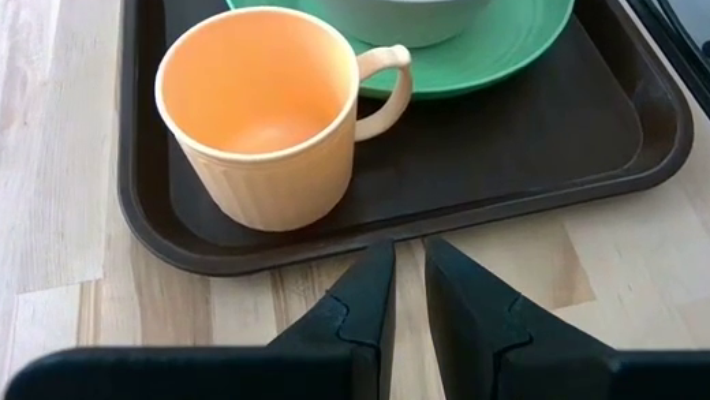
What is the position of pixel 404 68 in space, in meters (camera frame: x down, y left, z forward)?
(-0.068, -0.026, 0.225)

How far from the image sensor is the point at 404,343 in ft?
0.741

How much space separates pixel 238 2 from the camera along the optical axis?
0.972ft

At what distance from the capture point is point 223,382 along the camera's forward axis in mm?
37

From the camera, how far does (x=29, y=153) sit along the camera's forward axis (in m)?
0.275

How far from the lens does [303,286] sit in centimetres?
23.8

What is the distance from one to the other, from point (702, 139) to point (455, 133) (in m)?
0.171

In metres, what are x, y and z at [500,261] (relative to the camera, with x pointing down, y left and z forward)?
(0.035, -0.082, 0.247)

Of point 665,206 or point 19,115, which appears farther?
point 19,115

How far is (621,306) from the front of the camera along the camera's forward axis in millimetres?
235

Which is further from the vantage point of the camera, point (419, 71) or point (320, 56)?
point (419, 71)

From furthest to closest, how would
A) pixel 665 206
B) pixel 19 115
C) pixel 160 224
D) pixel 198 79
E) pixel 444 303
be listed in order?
pixel 19 115 → pixel 665 206 → pixel 160 224 → pixel 198 79 → pixel 444 303

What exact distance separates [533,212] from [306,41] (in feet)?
0.502

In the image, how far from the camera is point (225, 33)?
20.7 cm

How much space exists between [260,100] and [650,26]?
1.033 ft

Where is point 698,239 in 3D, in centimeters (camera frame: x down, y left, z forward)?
(2.4, -20.6, 25.4)

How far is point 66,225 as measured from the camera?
0.254 meters

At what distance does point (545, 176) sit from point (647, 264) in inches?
2.97

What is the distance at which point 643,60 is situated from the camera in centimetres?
29.3

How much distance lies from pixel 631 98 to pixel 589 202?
9.6 centimetres

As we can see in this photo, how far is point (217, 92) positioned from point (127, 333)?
0.423ft

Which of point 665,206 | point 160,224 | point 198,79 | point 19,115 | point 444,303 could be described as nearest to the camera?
point 444,303

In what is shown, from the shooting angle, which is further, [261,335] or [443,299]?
[261,335]
